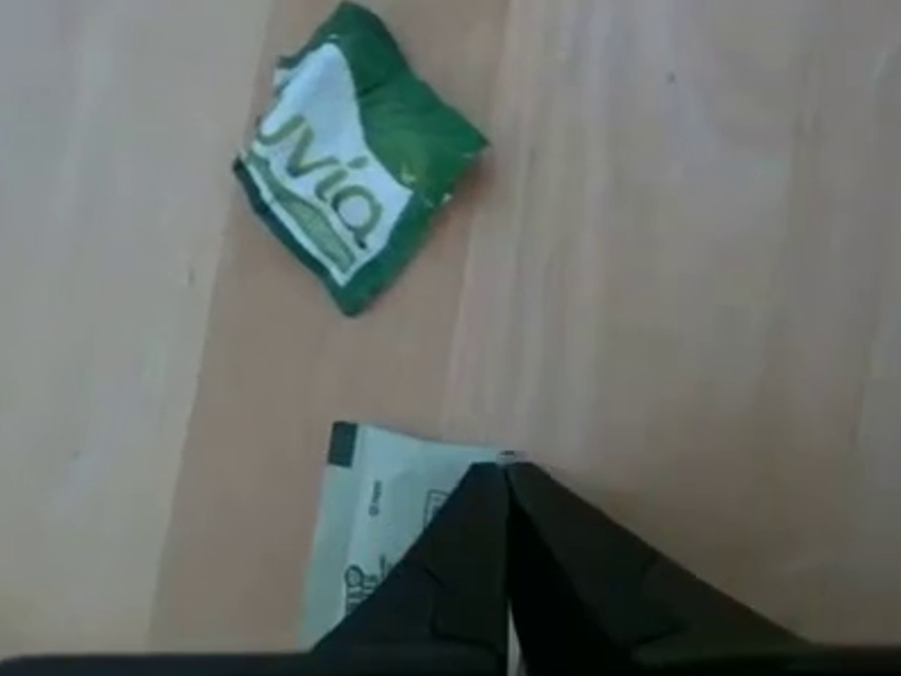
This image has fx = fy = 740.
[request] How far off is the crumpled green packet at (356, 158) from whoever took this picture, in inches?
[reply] Depth: 4.4 in.
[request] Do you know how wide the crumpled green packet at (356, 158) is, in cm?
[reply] About 3.3 cm across.
